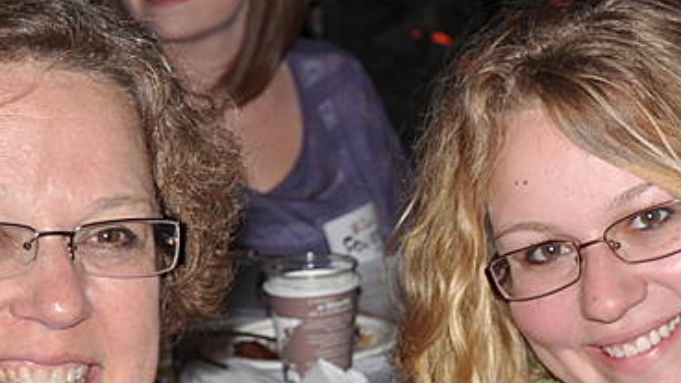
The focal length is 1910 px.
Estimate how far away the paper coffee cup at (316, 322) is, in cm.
239.8
